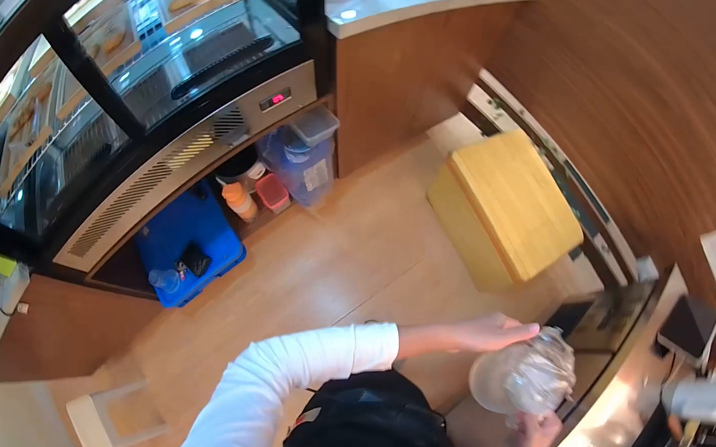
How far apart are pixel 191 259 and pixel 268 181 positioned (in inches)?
16.72

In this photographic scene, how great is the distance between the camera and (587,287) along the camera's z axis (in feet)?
4.280

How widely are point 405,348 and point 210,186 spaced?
1038mm

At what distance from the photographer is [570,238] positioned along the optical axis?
100.2 cm

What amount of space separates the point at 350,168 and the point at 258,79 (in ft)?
2.182

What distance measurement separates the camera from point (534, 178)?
3.463 feet

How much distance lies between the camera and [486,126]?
53.18 inches

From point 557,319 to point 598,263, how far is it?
2.217 feet

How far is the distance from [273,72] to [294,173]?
402 millimetres

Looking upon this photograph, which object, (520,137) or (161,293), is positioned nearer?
(161,293)

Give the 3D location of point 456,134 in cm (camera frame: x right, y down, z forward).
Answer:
(49.6, -46.8, 150.5)

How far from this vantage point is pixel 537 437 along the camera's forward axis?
1.003ft

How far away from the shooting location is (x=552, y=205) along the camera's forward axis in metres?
1.027

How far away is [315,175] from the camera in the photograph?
1.029 meters

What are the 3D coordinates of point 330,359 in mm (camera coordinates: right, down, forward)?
(-33, 151, 325)

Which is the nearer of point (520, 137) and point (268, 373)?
point (268, 373)

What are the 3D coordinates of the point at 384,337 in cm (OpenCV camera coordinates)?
(2.8, 13.0, 33.9)

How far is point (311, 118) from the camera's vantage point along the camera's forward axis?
0.880 metres

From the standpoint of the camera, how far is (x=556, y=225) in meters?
1.011

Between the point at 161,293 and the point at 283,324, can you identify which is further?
the point at 283,324

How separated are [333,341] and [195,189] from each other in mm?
1018
